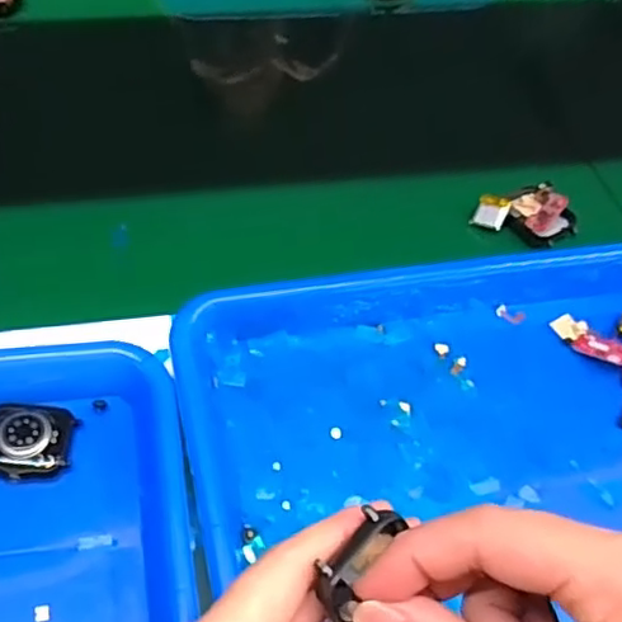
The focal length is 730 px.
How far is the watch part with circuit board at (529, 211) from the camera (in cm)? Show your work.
Endpoints: (469, 224), (570, 202)
True size ≈ 6.6 cm
Apparent size = √((570 − 469)² + (224 − 202)²) = 103 px
Distance = focal length × true size ÷ apparent size = 730 × 6.6 ÷ 103 = 46.8 cm
